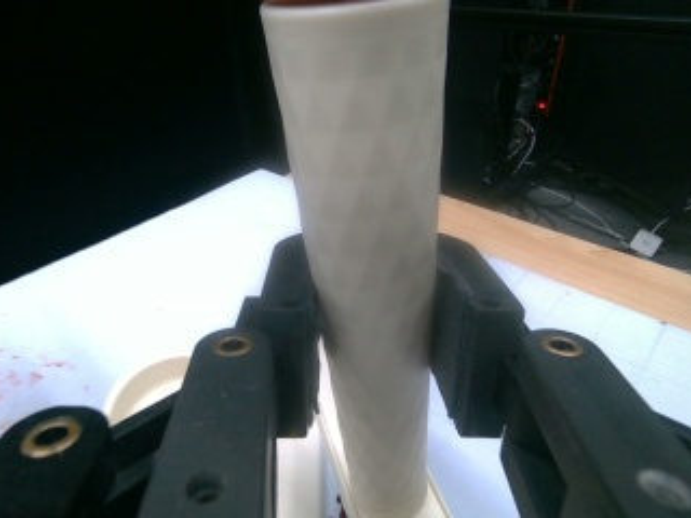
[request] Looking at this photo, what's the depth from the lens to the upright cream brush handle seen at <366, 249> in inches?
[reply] 3.0
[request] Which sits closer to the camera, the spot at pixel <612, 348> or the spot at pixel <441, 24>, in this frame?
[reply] spot at pixel <441, 24>
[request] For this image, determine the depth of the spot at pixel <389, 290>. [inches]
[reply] 3.2
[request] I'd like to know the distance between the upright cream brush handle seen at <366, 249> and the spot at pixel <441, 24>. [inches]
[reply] 1.3
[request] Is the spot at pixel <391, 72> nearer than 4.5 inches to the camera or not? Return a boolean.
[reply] True
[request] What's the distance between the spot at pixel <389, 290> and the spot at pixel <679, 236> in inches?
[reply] 68.8
